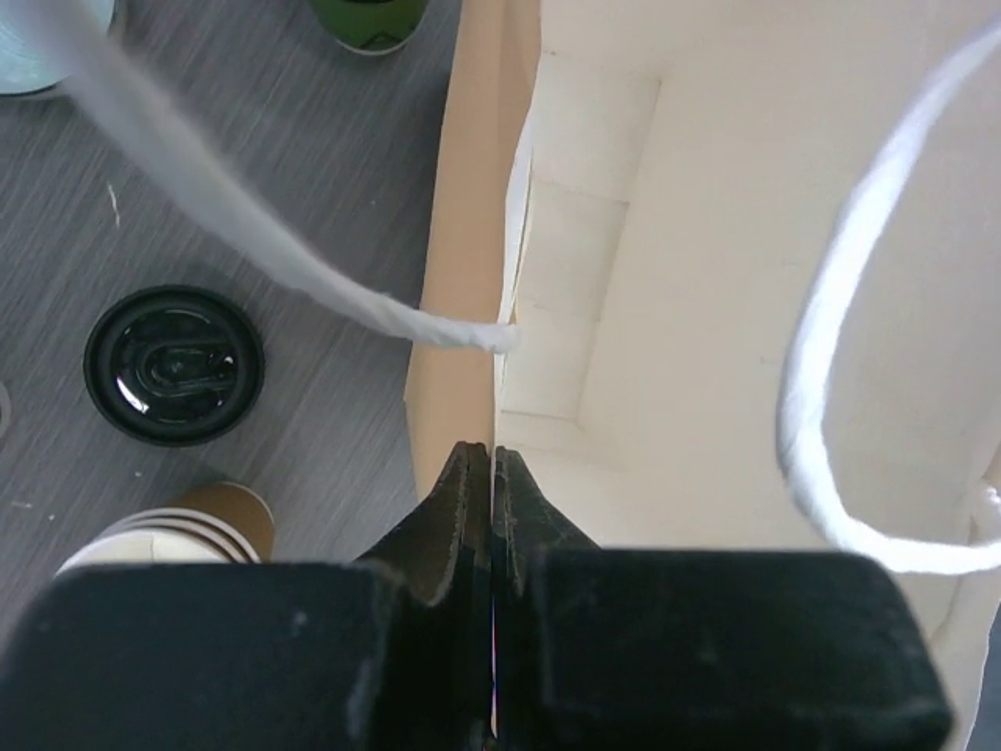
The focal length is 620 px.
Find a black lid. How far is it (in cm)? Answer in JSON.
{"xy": [175, 355], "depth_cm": 32.4}
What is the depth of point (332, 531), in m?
0.395
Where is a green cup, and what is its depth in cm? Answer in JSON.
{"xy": [369, 27], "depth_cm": 30.7}
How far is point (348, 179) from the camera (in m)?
0.369
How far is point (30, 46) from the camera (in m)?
0.303
